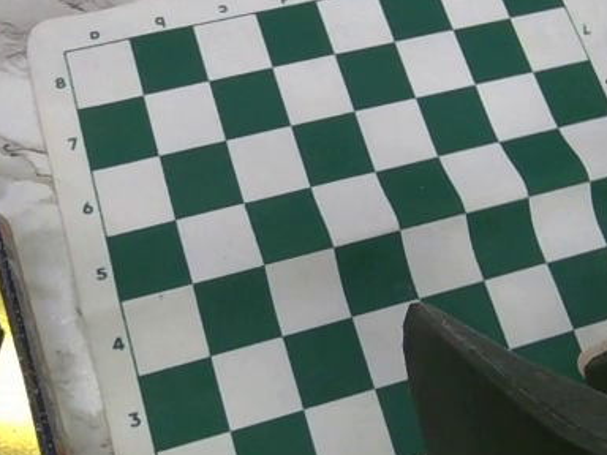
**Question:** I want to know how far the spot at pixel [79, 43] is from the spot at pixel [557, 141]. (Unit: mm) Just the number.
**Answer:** 273

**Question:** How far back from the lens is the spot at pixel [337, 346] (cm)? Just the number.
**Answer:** 34.6

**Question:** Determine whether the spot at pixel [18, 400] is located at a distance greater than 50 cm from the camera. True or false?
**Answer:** false

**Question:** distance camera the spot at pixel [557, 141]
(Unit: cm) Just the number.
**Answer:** 40.0

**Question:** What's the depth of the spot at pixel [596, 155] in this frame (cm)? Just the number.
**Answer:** 39.6

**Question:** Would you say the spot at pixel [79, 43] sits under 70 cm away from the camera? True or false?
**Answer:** true

